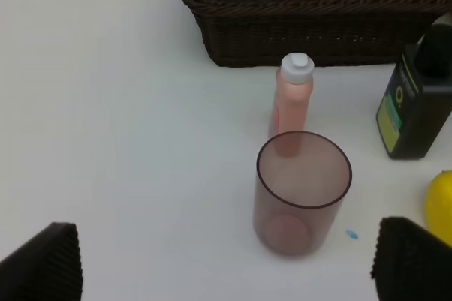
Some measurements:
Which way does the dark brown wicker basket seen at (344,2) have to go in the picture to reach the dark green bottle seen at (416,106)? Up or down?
Down.
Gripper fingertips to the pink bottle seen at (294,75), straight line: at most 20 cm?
No.
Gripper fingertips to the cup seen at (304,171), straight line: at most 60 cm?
Yes.
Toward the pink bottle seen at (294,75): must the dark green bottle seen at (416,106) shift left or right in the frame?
Left.
